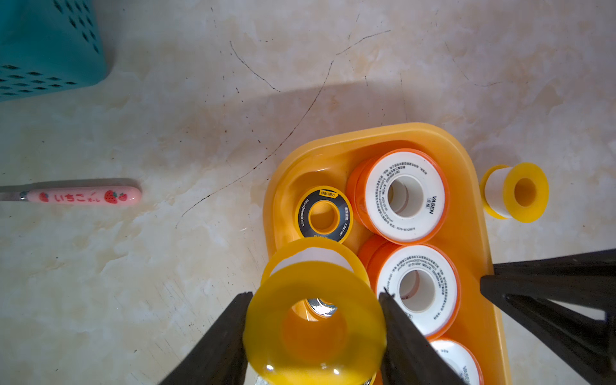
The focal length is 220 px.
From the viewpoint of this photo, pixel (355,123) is twenty-one centimetres away.
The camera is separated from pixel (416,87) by twenty-two centimetres.
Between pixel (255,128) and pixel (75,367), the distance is twenty-four centimetres.
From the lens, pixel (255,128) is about twenty centimetres away.
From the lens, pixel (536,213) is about twenty-one centimetres away.
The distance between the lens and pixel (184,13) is nineteen centimetres.
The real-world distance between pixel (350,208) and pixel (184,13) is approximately twenty-two centimetres.
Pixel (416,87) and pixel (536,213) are seventeen centimetres apart.
